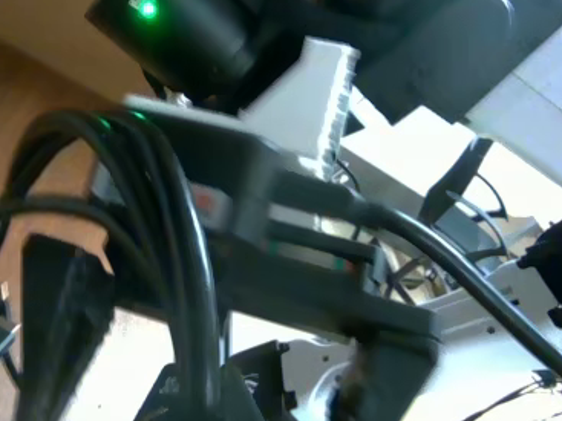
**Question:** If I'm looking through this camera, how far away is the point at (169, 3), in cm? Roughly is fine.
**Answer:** 18 centimetres

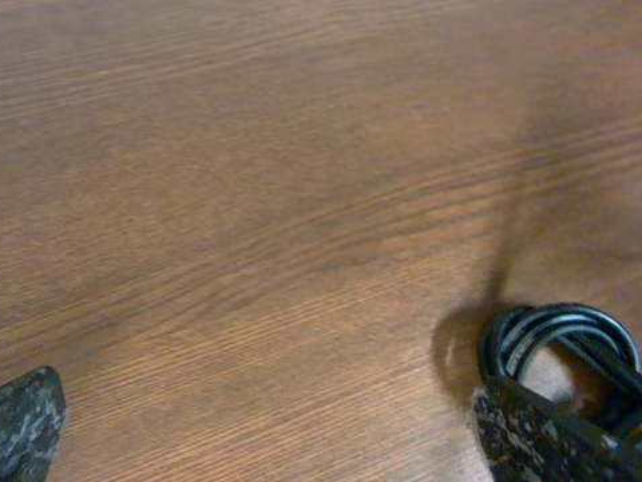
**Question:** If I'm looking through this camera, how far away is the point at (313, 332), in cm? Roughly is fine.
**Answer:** 24 centimetres

